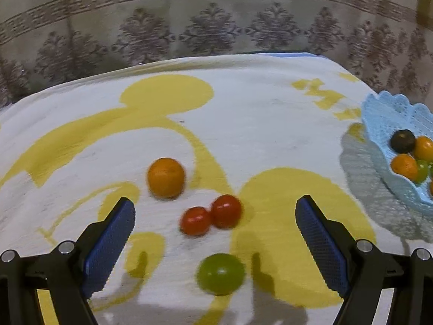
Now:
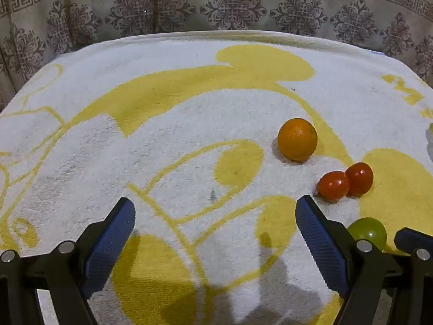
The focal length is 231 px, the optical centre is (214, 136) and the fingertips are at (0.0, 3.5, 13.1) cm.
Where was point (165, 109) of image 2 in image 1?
[68, 160]
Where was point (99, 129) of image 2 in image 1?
[20, 184]
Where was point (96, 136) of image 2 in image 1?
[19, 190]
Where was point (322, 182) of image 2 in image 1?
[183, 218]
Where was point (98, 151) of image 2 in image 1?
[20, 203]
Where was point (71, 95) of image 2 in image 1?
[4, 153]
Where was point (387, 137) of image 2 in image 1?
[283, 154]
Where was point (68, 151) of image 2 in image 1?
[2, 204]
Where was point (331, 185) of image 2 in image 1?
[191, 221]
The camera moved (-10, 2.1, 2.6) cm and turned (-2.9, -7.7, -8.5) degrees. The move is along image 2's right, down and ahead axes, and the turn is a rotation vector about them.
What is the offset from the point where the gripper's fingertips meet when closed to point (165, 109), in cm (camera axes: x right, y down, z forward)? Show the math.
In image 1: (68, 160)
Lens distortion: too large to triangulate
Depth by eye ≈ 24.8 cm
Right of the camera ≈ -5.4 cm
Down from the camera ≈ -3.0 cm
From the fingertips = (right, down, depth) - fingertips = (-5.4, -3.0, 24.8) - (0.0, 3.5, 13.1) = (-5.4, -6.5, 11.7) cm
If I closed now, would that point be between the fingertips? no
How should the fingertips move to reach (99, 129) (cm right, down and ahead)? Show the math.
In image 1: (20, 184)
Lens distortion: too large to triangulate
Depth by eye ≈ 21.6 cm
Right of the camera ≈ -11.8 cm
Down from the camera ≈ -0.7 cm
From the fingertips = (right, down, depth) - fingertips = (-11.8, -0.7, 21.6) - (0.0, 3.5, 13.1) = (-11.8, -4.2, 8.5) cm
If I closed now, would that point be between the fingertips? no
